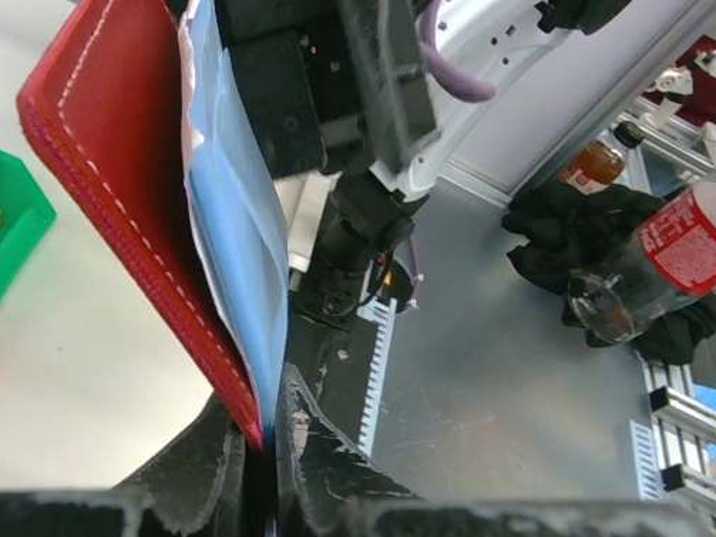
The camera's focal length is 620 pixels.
Prompt: What's the distance to the surface at (386,146) from the camera position, in centimeters? Just the number.
Response: 15.6

Prompt: What's the distance to the surface at (362,234) from the camera position, in centimeters? Just the number.
Response: 64.7

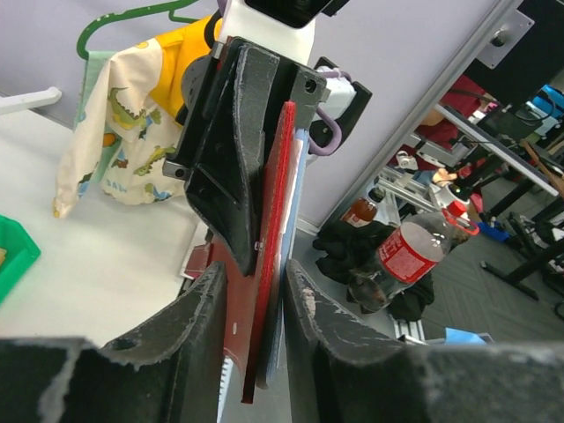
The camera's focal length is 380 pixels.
Prompt: What's the distance to the surface at (121,104) from the camera position, in centimeters? Just the number.
Response: 52.6

Prompt: What's the distance to the surface at (388,25) from the camera position, in centimeters? Just the number.
Response: 74.3

